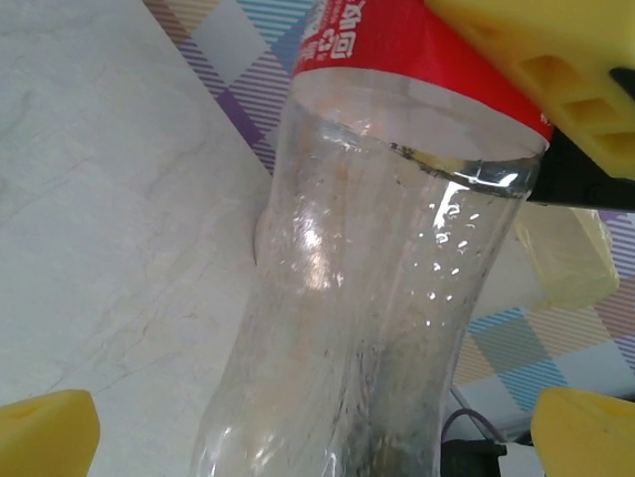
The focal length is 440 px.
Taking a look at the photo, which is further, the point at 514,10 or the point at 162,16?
the point at 162,16

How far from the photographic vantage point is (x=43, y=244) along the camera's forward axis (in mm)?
313

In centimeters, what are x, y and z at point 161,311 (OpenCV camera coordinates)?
(-13.2, 6.1, 36.4)

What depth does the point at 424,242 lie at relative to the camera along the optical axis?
103 millimetres

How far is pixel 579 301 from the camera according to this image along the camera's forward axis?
367 millimetres

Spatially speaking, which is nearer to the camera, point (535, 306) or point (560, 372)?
point (535, 306)

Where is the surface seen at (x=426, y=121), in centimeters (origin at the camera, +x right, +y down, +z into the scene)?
(2.3, -2.5, 9.2)

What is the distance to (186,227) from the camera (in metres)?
0.430

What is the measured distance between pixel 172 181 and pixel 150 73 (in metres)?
0.145

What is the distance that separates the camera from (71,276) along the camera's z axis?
0.318m

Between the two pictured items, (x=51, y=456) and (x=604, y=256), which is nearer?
(x=51, y=456)

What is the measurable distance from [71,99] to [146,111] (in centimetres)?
8.2

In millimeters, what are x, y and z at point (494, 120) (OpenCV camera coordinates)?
(37, -24, 91)

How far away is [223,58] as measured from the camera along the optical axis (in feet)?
2.050

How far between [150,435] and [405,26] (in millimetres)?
321

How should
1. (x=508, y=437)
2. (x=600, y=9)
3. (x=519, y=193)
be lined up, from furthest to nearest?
(x=508, y=437)
(x=519, y=193)
(x=600, y=9)

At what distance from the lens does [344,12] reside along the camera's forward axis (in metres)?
0.092

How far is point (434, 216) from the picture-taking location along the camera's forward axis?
0.101 m

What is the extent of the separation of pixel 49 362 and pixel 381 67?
0.295m

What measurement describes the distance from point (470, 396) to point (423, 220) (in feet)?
2.383

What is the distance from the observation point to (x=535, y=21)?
0.071 metres

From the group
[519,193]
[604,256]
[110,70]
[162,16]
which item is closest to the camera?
[519,193]

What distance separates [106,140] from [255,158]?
21.5 cm
